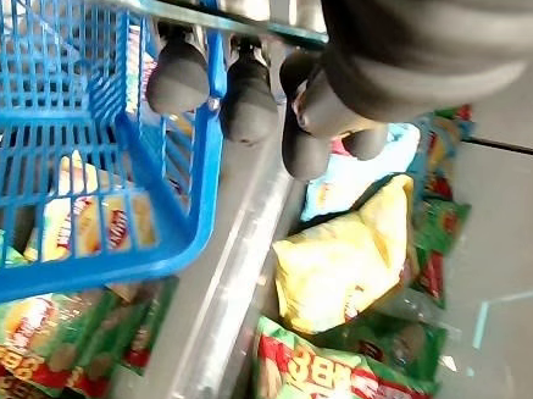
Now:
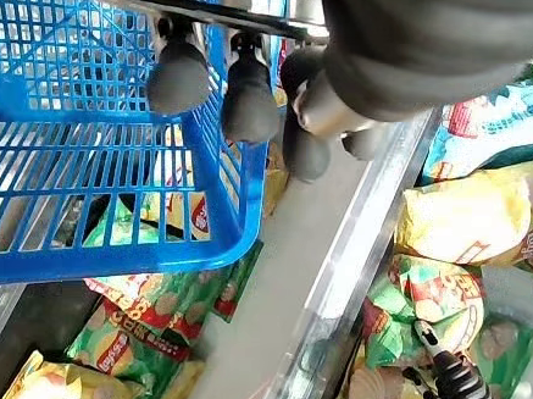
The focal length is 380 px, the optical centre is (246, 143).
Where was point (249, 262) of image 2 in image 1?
[164, 304]
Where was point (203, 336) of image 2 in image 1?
[110, 394]
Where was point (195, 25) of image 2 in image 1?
on the gripper
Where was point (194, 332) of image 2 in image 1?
[99, 390]
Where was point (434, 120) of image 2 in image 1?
hidden
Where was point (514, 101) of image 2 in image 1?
hidden
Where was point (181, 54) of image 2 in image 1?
on the gripper
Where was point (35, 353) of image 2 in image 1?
out of view
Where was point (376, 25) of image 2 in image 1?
on the gripper
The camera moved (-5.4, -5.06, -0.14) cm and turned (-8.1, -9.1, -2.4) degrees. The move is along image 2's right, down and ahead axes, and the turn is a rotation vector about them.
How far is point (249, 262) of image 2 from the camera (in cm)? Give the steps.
Same point in image 1: (164, 304)
Lens distortion: small
Without the rotation = (164, 304) rotated by (8.1, 9.1, 2.4) degrees = (223, 239)
Shift in x = 223 - 249 = -26 px
Pixels from centre = 223 - 246 = -23 px
Depth = (focal length * move right - pixels from centre * move ahead) / shift = (380 * (-5.4) - (-23) * (-0.14)) / (-26) = (-2052 - 3.22) / (-26) = -2055.22 / (-26) = 79.0 cm
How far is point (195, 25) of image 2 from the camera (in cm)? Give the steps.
Same point in image 1: it moves with the camera, so can't triangulate
Depth by eye ~ 12.4 cm
